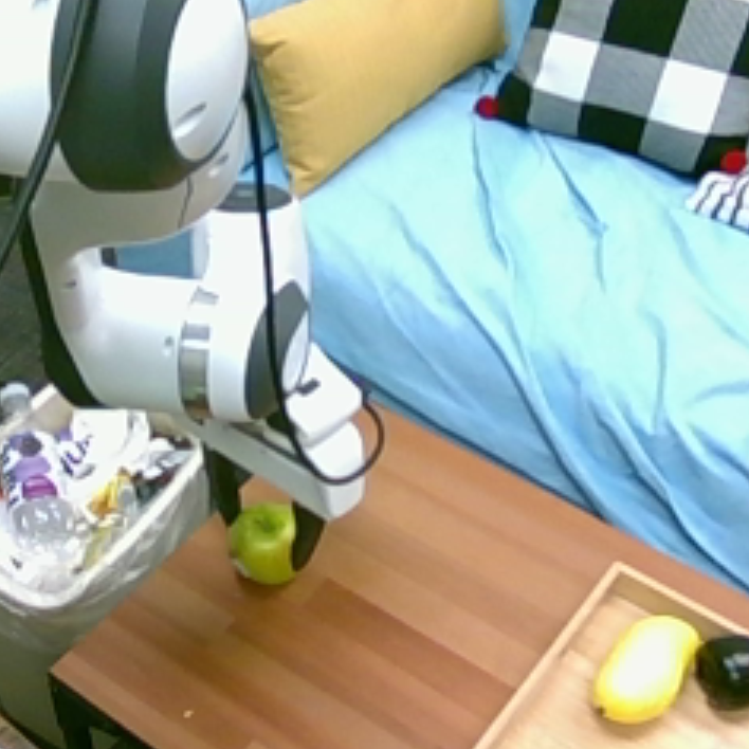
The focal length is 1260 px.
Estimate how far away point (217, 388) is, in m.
0.848
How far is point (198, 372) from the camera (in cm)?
84.4
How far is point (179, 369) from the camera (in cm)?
84.7
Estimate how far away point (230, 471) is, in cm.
110.6
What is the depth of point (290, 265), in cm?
89.6
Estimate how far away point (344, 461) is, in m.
0.971
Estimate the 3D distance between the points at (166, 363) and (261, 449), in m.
0.193
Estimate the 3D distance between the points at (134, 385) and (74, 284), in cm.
10.3
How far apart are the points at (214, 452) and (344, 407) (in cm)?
17.4
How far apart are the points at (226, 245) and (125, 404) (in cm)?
13.1
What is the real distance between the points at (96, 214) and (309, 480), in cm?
36.7
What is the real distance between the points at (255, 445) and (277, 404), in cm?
16.2
